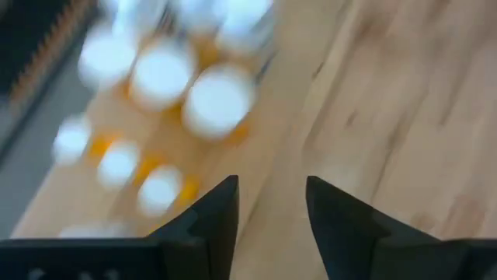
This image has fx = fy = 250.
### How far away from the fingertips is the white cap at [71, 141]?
Around 156 mm to the white cap at [71, 141].

